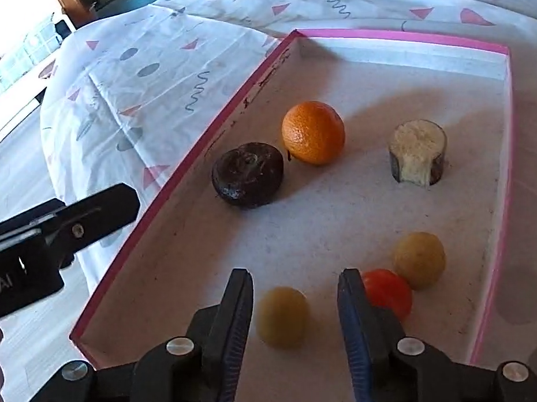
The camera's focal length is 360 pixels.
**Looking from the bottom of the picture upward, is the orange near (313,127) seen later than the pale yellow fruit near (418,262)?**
yes

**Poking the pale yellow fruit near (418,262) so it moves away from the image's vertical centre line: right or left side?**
left

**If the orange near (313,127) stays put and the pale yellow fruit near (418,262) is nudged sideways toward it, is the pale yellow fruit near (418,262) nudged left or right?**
left

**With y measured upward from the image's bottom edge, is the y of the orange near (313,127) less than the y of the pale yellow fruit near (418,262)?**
no

